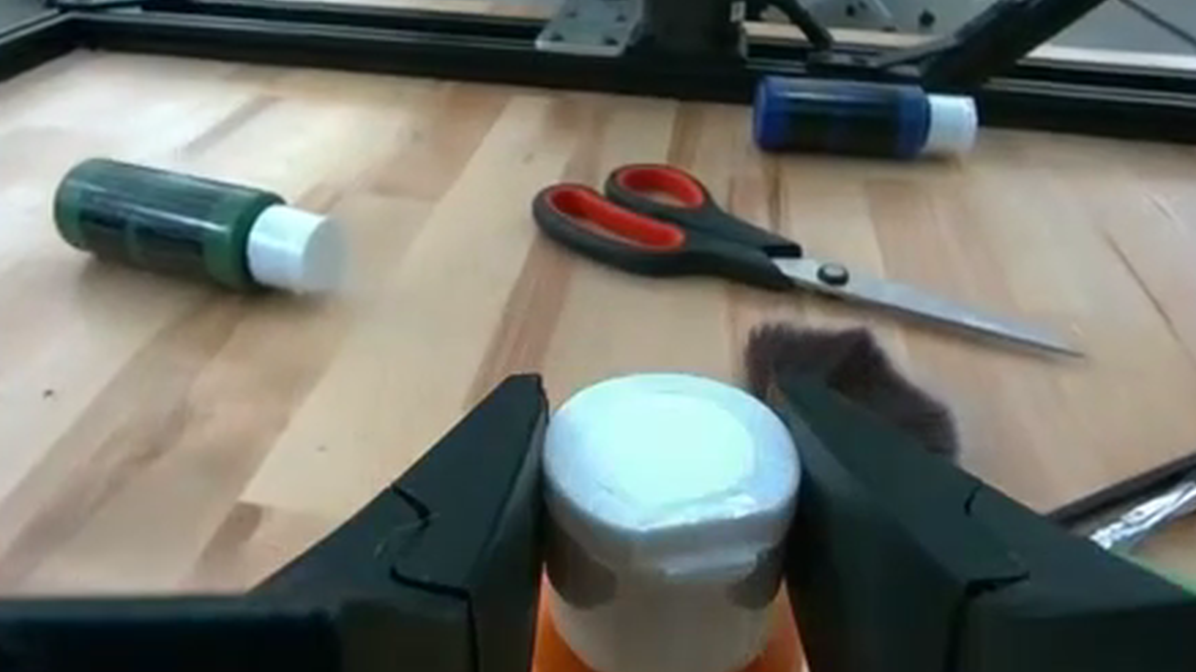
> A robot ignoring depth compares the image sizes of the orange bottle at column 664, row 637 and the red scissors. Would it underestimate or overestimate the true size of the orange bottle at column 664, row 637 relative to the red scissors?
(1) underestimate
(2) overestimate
2
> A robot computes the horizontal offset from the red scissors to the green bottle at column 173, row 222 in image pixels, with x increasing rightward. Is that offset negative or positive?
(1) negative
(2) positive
1
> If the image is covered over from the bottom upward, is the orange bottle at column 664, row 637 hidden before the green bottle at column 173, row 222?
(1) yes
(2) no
1
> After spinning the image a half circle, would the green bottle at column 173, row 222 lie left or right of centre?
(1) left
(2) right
2
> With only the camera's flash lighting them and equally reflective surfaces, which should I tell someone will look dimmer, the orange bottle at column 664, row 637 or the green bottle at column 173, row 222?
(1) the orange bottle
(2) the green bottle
2
